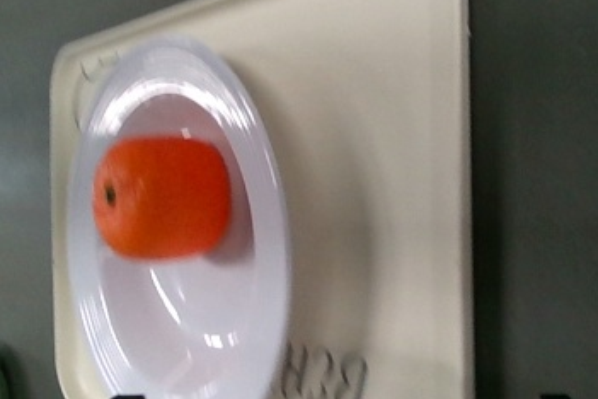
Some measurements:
Prompt: Splitting the photo down the middle, which half would be safe to throw away if the plate located at (181, 331) is needed, left or right?
[A] right
[B] left
Response: [A]

Prompt: Would rotating the camera to the right push the orange located at (161, 190) further from the centre of view?
[A] no
[B] yes
Response: [B]

